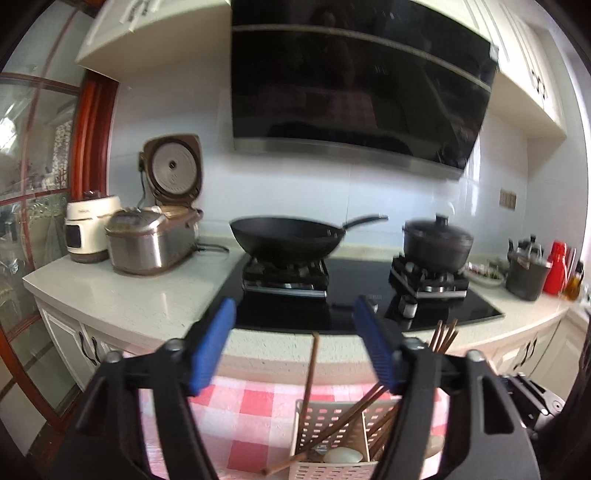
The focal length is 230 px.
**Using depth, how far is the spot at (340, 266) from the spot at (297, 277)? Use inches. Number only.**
10.0

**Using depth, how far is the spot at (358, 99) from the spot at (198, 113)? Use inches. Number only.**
24.4

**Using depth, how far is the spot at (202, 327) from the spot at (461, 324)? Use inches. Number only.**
22.6

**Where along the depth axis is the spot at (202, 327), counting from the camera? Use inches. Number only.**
3.6

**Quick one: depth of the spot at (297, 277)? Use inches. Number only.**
21.7

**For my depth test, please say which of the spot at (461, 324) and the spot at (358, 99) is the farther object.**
spot at (358, 99)

